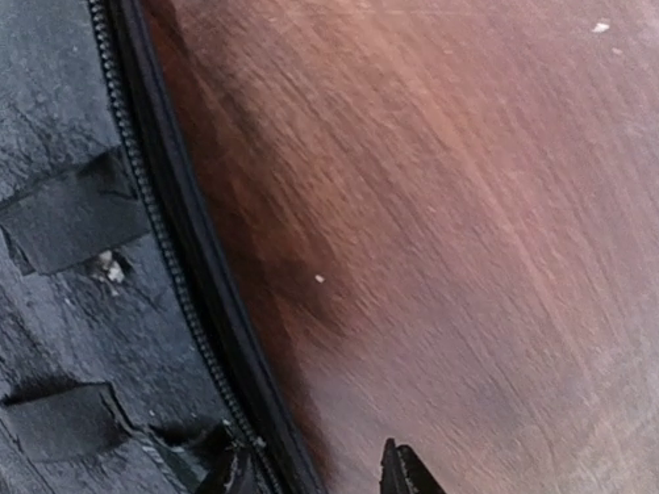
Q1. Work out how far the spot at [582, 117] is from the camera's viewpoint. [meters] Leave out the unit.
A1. 0.106

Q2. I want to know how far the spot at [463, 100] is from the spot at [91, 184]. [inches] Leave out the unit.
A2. 3.4

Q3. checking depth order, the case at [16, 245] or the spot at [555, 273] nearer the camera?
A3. case at [16, 245]

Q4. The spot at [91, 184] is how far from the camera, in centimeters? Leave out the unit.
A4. 8.0

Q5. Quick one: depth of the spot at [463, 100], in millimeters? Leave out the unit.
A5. 101

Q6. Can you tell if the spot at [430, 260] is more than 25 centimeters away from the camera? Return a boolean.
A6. false

